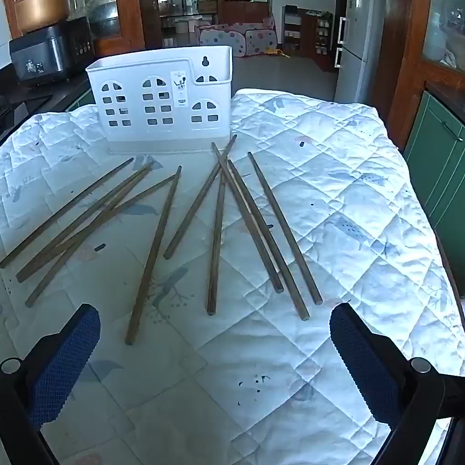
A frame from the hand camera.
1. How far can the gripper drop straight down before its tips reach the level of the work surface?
10.6cm
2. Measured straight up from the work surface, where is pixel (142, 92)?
9.6cm
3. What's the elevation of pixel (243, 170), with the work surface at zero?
0.0cm
